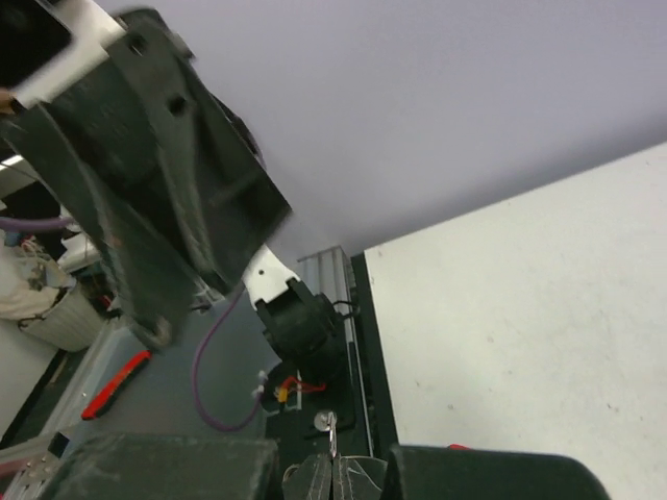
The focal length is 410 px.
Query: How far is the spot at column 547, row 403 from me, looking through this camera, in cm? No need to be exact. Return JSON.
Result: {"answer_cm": 40}
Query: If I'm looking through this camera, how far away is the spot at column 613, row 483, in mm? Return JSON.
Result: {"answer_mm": 334}
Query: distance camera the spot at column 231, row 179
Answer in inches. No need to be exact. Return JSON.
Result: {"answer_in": 6}
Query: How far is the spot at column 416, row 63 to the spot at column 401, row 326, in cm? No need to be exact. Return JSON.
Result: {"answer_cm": 38}
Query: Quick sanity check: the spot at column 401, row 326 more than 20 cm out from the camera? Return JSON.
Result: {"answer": true}
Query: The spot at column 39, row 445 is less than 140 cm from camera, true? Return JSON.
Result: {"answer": true}
